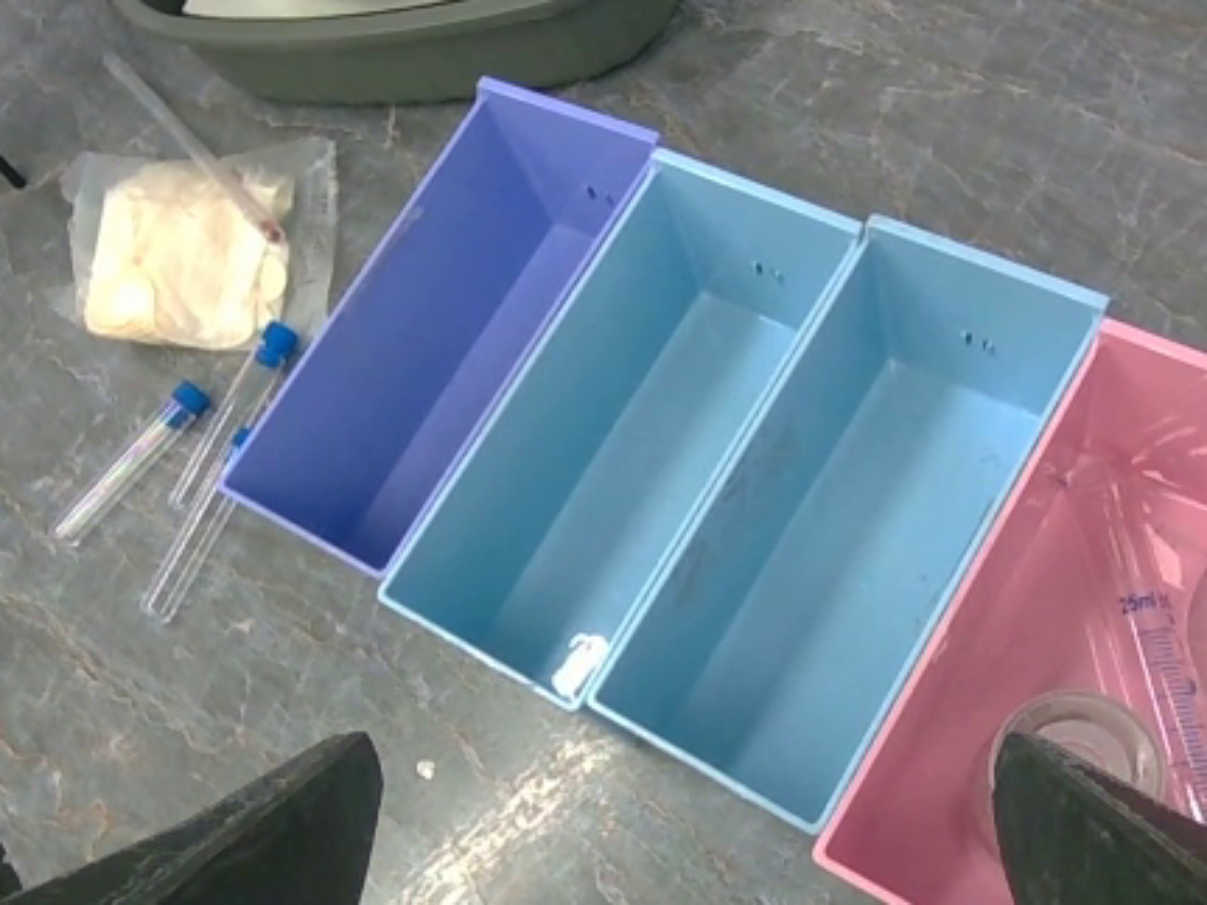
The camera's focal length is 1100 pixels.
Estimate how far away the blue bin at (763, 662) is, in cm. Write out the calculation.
Actual size ~ 17.8 cm
Opposite edges: (703, 766), (985, 256)
Size in the image = sqrt((985 - 703)**2 + (766 - 256)**2) = 583 px
Distance = focal length * actual size / size in the image = 1100 * 17.8 / 583 = 33.6 cm
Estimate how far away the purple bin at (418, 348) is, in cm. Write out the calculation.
Actual size ~ 17.3 cm
Opposite edges: (299, 533), (575, 110)
Size in the image = sqrt((575 - 299)**2 + (533 - 110)**2) = 505 px
Distance = focal length * actual size / size in the image = 1100 * 17.3 / 505 = 37.7 cm
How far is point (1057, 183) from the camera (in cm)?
39.8
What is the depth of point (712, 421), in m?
0.40
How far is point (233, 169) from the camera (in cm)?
46.5
